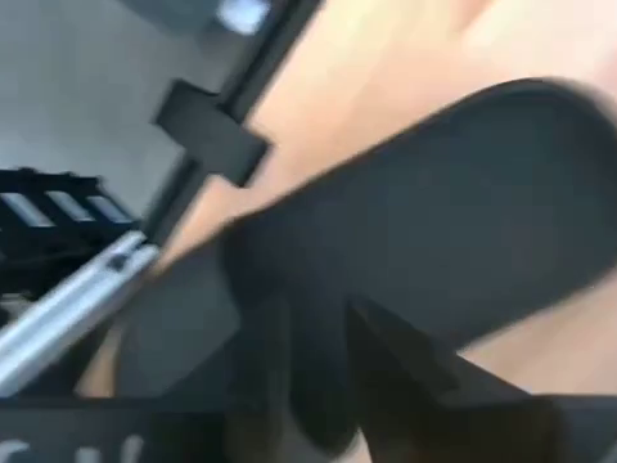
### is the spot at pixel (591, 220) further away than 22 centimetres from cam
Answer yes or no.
no

